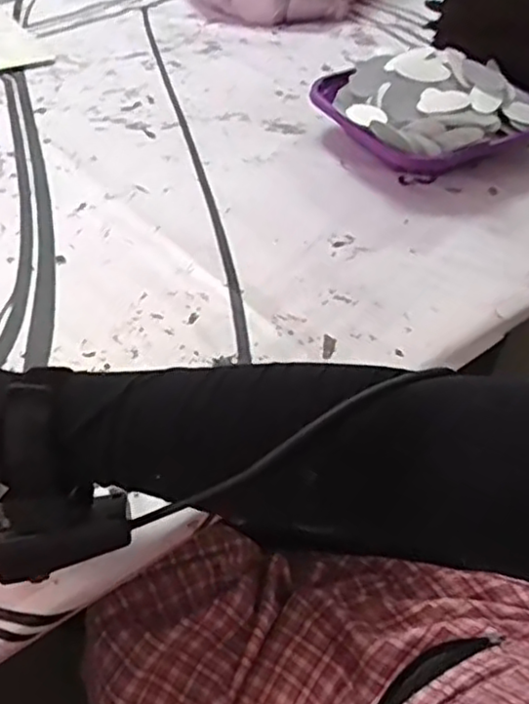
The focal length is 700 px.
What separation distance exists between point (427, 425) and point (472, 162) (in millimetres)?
426

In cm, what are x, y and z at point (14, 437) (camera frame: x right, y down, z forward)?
(-11.1, 3.8, 29.9)

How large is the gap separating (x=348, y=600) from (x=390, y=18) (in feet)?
2.473

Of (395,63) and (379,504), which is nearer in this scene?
(379,504)

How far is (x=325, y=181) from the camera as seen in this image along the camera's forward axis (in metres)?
0.671

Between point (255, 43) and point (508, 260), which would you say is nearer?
point (508, 260)

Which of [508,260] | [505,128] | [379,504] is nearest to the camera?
[379,504]

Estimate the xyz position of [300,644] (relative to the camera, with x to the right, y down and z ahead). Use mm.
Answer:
(23, 193, 454)

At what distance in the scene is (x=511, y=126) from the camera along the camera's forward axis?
675 mm

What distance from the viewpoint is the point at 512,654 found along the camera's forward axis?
41.4 centimetres

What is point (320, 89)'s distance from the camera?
2.305 ft

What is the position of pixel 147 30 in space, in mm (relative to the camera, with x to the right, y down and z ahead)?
(-147, -400, 887)

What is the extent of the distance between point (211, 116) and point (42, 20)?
0.337m

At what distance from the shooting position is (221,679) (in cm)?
44.4

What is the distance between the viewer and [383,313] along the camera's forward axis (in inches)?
20.86

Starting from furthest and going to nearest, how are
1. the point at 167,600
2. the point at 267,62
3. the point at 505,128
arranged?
the point at 267,62
the point at 505,128
the point at 167,600

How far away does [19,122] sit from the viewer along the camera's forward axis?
27.82 inches

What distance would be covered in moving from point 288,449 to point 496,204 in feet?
1.445

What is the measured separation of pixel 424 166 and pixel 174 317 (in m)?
0.282

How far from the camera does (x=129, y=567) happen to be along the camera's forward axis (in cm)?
37.4

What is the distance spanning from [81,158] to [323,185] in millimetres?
228

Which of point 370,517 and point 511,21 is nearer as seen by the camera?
point 370,517

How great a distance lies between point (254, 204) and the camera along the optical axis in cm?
61.9
